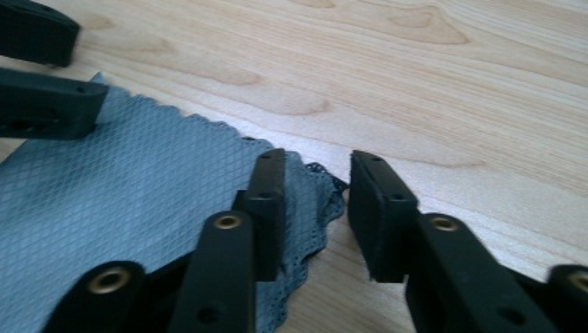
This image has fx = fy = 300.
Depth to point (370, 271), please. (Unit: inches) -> approximately 3.1in
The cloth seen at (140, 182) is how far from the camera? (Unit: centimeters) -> approximately 10.3cm
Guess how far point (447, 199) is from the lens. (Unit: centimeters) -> approximately 11.2cm
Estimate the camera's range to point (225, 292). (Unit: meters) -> approximately 0.050m
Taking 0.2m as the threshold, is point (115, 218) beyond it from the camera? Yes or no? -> no
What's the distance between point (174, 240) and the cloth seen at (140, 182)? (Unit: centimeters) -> approximately 2.5cm
